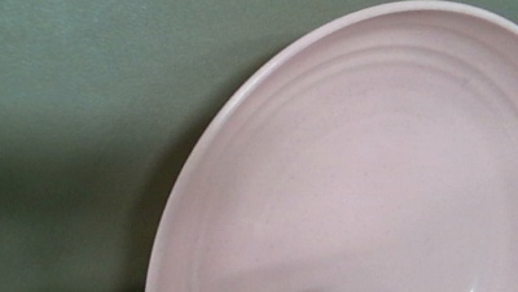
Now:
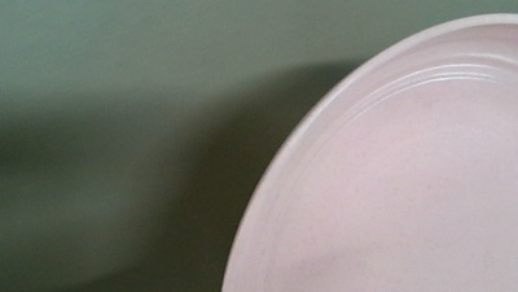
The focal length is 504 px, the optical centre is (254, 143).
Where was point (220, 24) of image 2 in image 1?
out of view
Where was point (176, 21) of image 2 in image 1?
out of view
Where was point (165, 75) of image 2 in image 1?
out of view
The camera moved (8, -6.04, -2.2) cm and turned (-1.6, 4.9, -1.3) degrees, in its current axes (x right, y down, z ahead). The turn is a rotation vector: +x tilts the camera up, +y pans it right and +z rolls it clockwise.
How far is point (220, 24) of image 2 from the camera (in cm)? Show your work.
In image 1: out of view, so can't triangulate
Depth ≈ 21.5 cm
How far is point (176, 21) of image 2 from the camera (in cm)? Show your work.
In image 1: out of view, so can't triangulate
Depth ≈ 20.7 cm
